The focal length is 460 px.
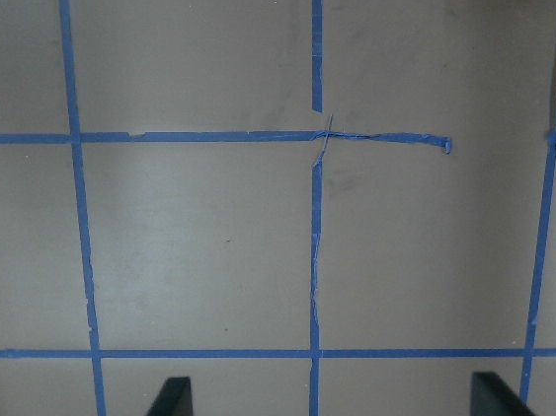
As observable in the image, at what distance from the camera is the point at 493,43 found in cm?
43.9

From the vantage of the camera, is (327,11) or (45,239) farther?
(45,239)

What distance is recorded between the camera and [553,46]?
0.44 metres

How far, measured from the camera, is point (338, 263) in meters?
0.48

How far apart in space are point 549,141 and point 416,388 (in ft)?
0.98

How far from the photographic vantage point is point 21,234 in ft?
1.61

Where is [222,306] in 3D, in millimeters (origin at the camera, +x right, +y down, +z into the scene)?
(-60, 107, 496)

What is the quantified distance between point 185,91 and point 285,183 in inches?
5.32

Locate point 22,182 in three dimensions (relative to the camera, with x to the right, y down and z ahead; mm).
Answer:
(-263, -26, 481)

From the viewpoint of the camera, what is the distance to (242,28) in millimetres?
446

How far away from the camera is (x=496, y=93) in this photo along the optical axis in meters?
0.45

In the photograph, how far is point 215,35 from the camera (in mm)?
449

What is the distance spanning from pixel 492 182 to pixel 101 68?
16.03 inches

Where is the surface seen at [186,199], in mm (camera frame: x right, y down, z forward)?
(-95, -9, 477)

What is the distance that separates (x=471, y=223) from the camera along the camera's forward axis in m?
0.47

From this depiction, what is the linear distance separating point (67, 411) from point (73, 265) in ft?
0.58

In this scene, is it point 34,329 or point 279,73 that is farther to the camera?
point 34,329

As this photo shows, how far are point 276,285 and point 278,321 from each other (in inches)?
1.65

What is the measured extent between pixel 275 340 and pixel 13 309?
288 millimetres

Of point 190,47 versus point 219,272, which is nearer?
point 190,47

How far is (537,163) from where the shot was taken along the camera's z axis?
0.46 meters
